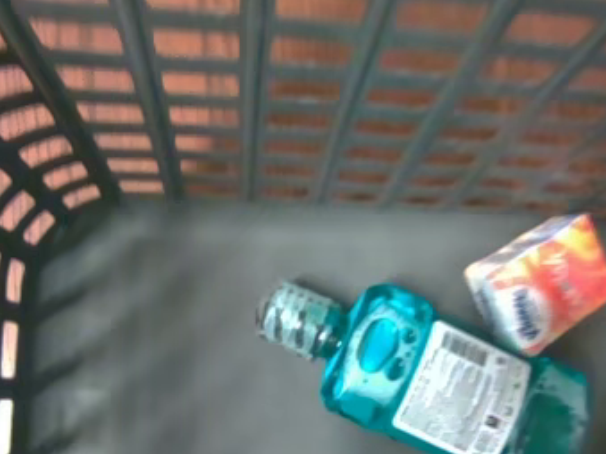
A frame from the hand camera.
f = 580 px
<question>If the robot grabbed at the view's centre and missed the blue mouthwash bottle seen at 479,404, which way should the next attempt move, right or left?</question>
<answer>Right.</answer>
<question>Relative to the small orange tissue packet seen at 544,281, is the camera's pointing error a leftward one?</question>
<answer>Yes.</answer>
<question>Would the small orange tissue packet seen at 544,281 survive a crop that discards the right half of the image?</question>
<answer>No.</answer>
